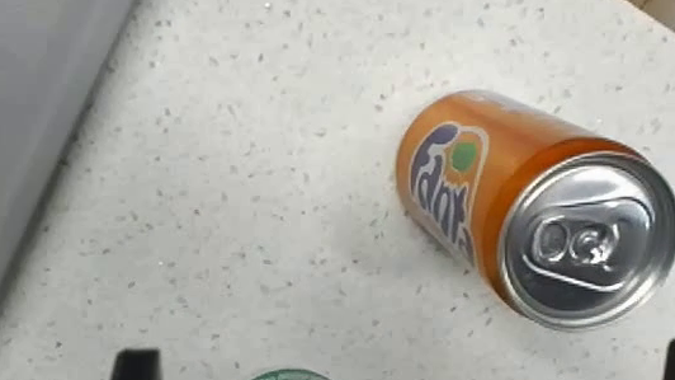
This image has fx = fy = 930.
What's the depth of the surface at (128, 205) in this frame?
Approx. 0.343 m.
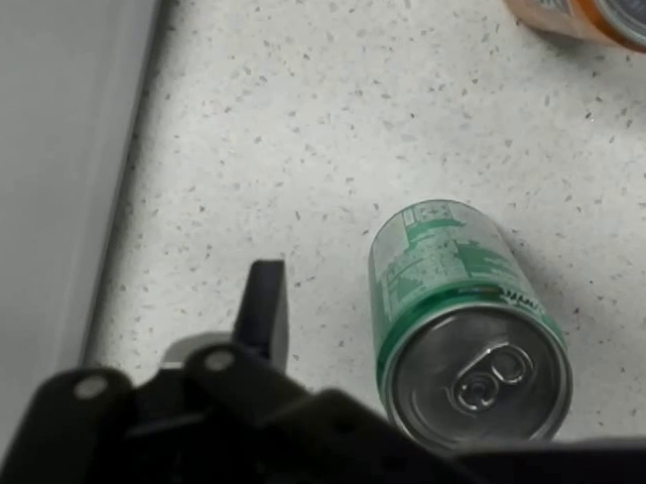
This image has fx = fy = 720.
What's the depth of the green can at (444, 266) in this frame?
Approx. 0.223 m.
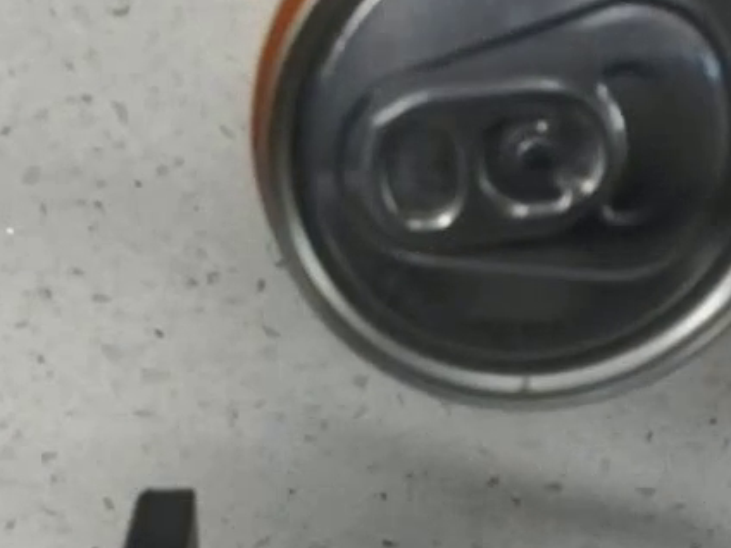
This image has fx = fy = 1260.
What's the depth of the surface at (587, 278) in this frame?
Approx. 0.130 m.
